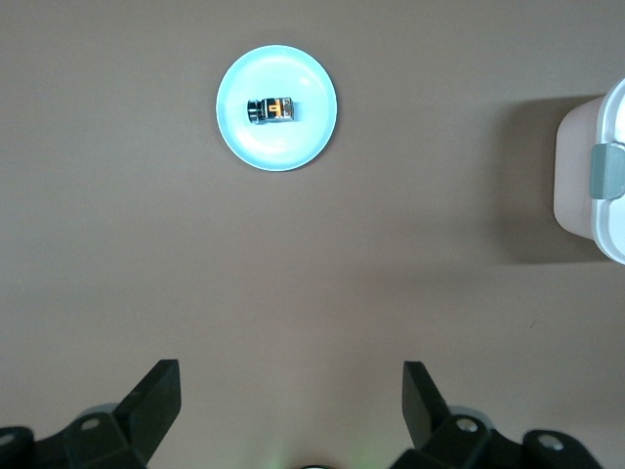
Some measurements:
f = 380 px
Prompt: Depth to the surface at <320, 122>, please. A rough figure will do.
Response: Roughly 23in.

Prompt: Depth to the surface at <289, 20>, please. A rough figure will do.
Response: Roughly 22in.

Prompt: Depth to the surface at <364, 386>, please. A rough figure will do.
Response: Roughly 26in.

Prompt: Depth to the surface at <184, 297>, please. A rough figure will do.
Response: Roughly 26in.

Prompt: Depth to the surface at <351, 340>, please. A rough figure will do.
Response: Roughly 25in.

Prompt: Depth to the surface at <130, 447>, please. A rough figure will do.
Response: Roughly 4in.

